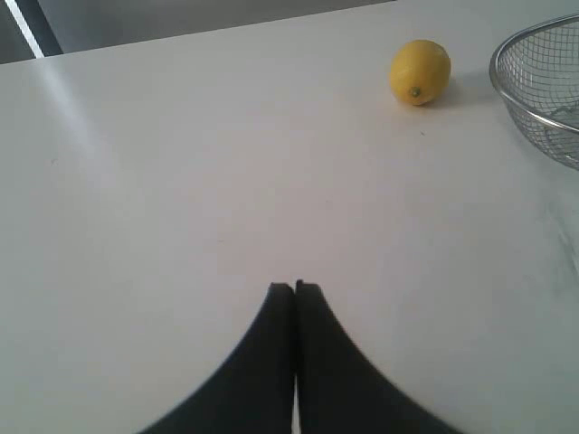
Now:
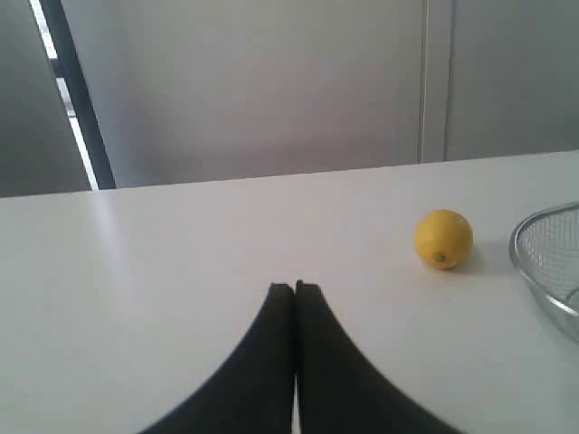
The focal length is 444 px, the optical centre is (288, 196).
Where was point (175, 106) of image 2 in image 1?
out of view
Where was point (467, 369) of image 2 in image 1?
[443, 198]
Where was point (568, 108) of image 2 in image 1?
out of view
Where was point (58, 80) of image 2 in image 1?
out of view
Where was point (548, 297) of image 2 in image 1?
[532, 115]
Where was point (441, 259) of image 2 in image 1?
[418, 94]
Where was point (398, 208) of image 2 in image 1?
[372, 48]
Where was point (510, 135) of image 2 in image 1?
out of view
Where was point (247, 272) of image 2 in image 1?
[212, 130]
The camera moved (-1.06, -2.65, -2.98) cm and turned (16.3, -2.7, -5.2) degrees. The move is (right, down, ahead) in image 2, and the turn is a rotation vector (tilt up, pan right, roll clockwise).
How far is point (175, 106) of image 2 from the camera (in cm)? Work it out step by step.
Same point in image 1: out of view, so can't triangulate
Depth ~ 102.4 cm
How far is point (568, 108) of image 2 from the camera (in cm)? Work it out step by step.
Same point in image 1: out of view, so can't triangulate
Depth ~ 96.1 cm
